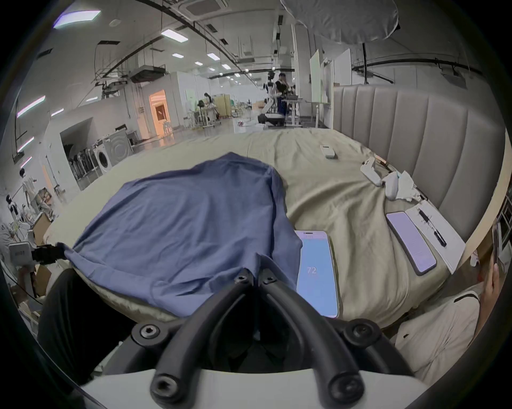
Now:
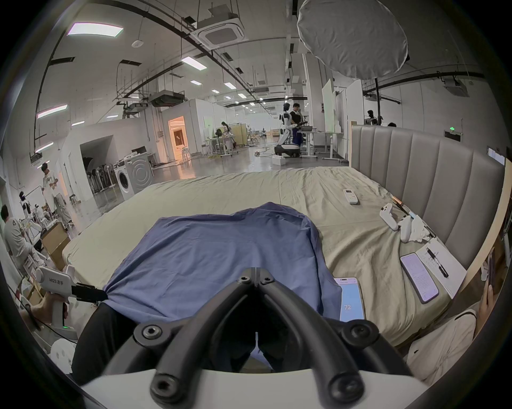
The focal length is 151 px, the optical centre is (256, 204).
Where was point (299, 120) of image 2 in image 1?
[284, 89]
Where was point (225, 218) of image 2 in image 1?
[183, 173]
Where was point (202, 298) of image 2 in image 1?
[141, 253]
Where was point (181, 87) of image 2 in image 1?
[162, 61]
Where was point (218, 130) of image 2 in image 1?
[200, 101]
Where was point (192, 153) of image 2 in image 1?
[174, 127]
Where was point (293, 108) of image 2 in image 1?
[278, 77]
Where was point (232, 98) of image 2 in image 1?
[216, 69]
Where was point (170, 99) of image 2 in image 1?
[150, 74]
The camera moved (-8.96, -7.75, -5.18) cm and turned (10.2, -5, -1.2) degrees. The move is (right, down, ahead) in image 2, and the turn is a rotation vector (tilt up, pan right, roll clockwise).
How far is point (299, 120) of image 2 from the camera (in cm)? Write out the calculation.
Match in image 1: (284, 89)
Lens distortion: too large to triangulate
Depth by eye ~ 380.4 cm
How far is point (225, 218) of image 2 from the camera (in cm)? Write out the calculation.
Match in image 1: (183, 173)
Lens distortion: too large to triangulate
Depth by eye ~ 56.0 cm
